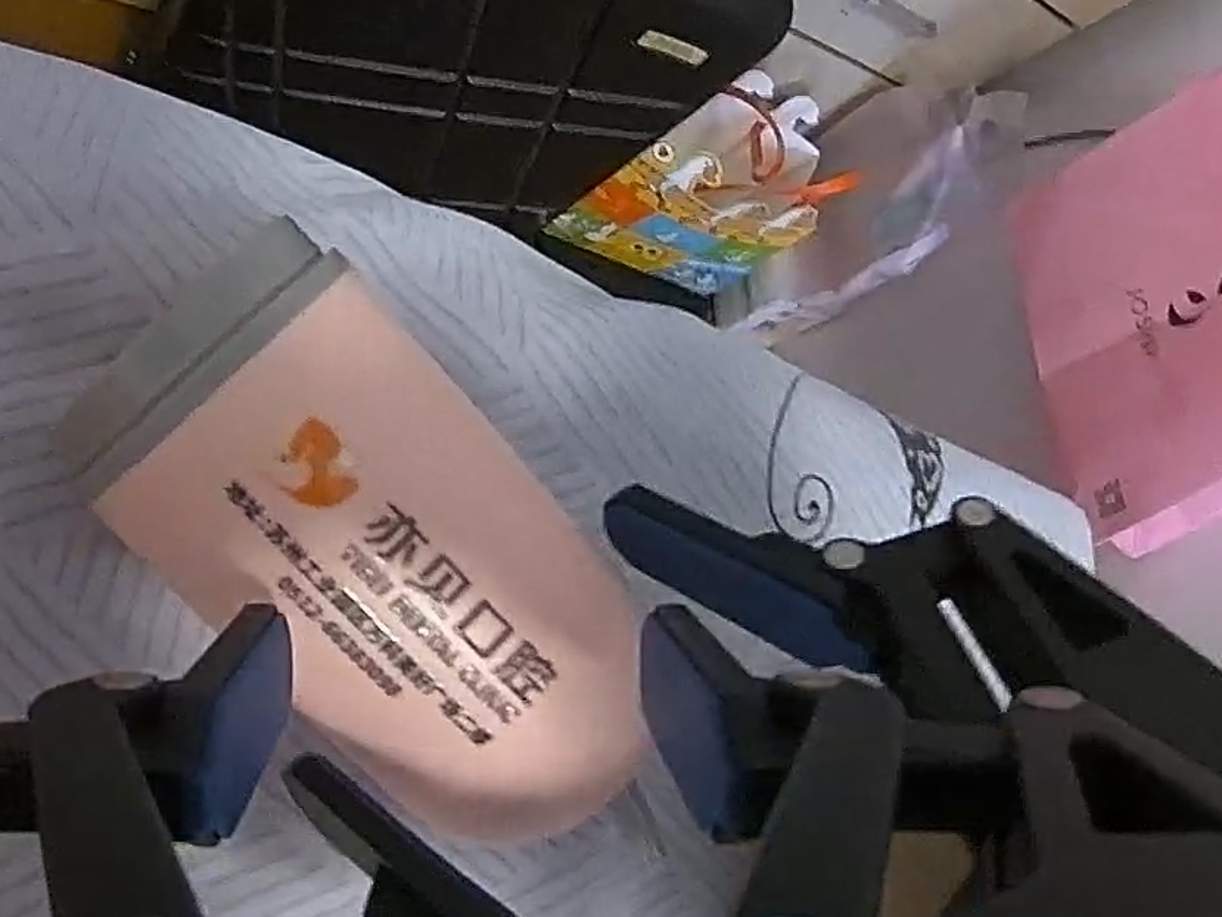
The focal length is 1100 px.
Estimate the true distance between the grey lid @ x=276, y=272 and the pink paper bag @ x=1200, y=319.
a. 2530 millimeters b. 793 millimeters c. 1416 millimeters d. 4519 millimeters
b. 793 millimeters

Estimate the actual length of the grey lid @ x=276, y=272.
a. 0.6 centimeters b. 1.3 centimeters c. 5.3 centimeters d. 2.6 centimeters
c. 5.3 centimeters

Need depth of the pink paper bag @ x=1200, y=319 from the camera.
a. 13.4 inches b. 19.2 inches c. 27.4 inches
c. 27.4 inches

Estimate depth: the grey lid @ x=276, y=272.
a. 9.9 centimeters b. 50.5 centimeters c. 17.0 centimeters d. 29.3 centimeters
c. 17.0 centimeters

